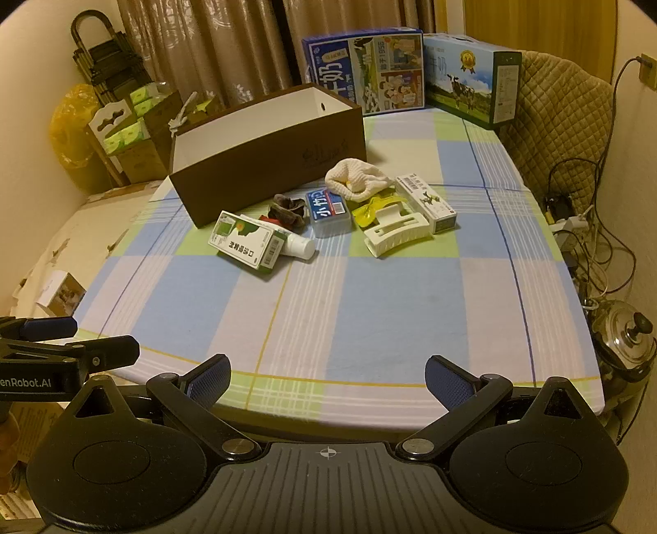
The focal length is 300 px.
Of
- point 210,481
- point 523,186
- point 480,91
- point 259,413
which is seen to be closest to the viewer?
point 210,481

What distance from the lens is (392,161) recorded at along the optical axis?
0.545 meters

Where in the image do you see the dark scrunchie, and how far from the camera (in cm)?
(288, 210), 43.3 cm

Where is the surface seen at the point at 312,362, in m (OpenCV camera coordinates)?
(-0.017, 0.083, 0.316)

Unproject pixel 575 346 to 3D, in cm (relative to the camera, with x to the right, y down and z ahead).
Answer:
(28.4, 7.2, 26.3)

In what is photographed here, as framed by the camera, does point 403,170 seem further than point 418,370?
Yes

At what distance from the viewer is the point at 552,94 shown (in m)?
0.554

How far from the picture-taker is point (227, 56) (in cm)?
140.2

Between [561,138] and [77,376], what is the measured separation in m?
1.083

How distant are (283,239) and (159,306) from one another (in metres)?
0.208

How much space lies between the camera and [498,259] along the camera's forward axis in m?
0.362

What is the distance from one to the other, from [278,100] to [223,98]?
1.451 metres

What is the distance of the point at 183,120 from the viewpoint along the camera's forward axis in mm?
1180

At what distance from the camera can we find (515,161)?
73.7 cm

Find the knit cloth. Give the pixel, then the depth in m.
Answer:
(356,177), 0.427 m

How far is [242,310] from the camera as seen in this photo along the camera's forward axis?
0.376 meters

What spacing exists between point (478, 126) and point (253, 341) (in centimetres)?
68.4

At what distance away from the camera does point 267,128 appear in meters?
0.653

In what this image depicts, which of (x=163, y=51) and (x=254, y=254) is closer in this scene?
(x=254, y=254)
